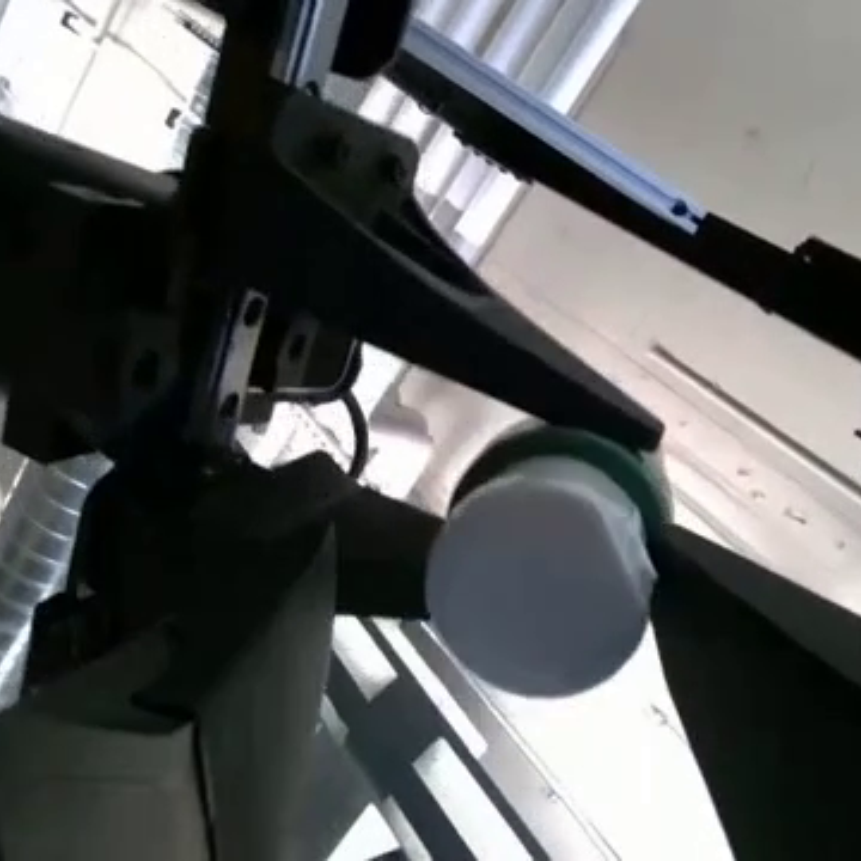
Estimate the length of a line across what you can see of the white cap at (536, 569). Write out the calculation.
Physical size ≈ 2.7 cm
Endpoints: (465, 498), (625, 659)
Apparent size = √((625 - 465)² + (659 - 498)²) = 227 px
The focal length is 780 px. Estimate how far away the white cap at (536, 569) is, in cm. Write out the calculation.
Depth = focal length × physical size / apparent size = 780 × 2.7 / 227 = 9.3 cm
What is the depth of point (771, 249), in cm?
55.3
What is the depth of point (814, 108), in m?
2.090
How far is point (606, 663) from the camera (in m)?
0.091
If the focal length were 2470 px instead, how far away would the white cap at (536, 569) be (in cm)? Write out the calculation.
Depth = focal length × physical size / apparent size = 2470 × 2.7 / 227 = 29.4 cm
